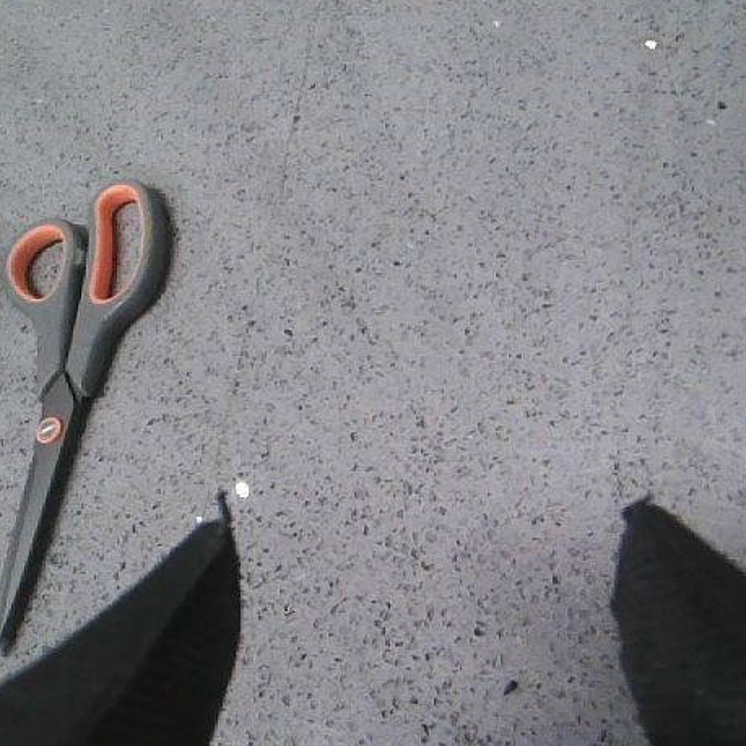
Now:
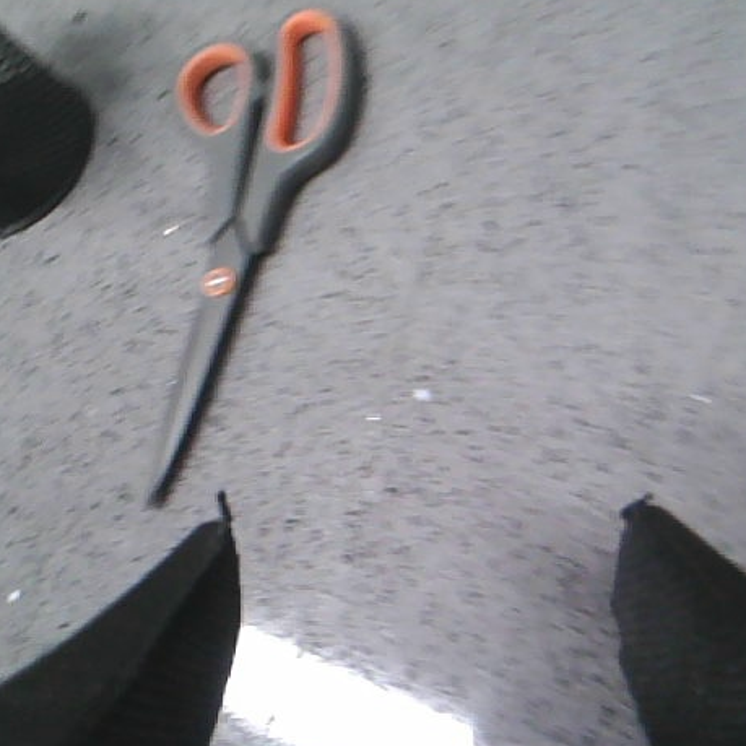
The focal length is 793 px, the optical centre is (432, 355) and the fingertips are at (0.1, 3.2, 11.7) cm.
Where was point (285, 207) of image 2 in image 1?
[110, 353]
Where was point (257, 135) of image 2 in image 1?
[80, 294]
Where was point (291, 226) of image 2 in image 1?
[117, 368]
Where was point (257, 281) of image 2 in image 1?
[88, 423]
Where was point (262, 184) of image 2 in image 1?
[86, 334]
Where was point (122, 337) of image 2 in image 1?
out of view
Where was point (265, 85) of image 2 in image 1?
[85, 251]
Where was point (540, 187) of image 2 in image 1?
[326, 293]
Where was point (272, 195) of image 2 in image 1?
[95, 343]
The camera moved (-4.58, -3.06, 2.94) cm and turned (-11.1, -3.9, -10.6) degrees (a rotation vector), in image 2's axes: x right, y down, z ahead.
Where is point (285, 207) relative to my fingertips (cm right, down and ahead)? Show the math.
Match in image 1: (110, 353)
Lens distortion: small
With the camera's turn undone = (110, 353) rotated by (11.1, 3.9, 10.6) degrees = (184, 145)
Disparity in x = 184 - 285 = -101 px
Pixels from centre = 184 - 432 = -248 px
Depth = (focal length * move right - pixels from centre * move ahead) / disparity = (793 * (-4.58) - (-248) * 2.94) / (-101) = (-3631.94 - (-729.12)) / (-101) = -2902.82 / (-101) = 28.7 cm
Right of the camera = (x - centre x) * depth / focal length = (285 - 432) * 28.7 / 793 = -5.3 cm
Down from the camera = (y - centre y) * depth / focal length = (207 - 355) * 28.7 / 793 = -5.4 cm
Offset = (right, down, depth) - fingertips = (-5.3, -5.4, 28.7) - (0.1, 3.2, 11.7) = (-5.4, -8.6, 17.0) cm
Between the fingers? no
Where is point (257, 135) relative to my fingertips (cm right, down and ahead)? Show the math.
Match in image 1: (80, 294)
Lens distortion: small
With the camera's turn undone = (80, 294) rotated by (11.1, 3.9, 10.6) degrees = (161, 79)
Disparity in x = 161 - 257 = -96 px
Pixels from centre = 161 - 432 = -271 px
Depth = (focal length * move right - pixels from centre * move ahead) / disparity = (793 * (-4.58) - (-271) * 2.94) / (-96) = (-3631.94 - (-796.74)) / (-96) = -2835.2 / (-96) = 29.5 cm
Right of the camera = (x - centre x) * depth / focal length = (257 - 432) * 29.5 / 793 = -6.5 cm
Down from the camera = (y - centre y) * depth / focal length = (135 - 355) * 29.5 / 793 = -8.2 cm
Offset = (right, down, depth) - fingertips = (-6.5, -8.2, 29.5) - (0.1, 3.2, 11.7) = (-6.6, -11.4, 17.8) cm
Between the fingers? no
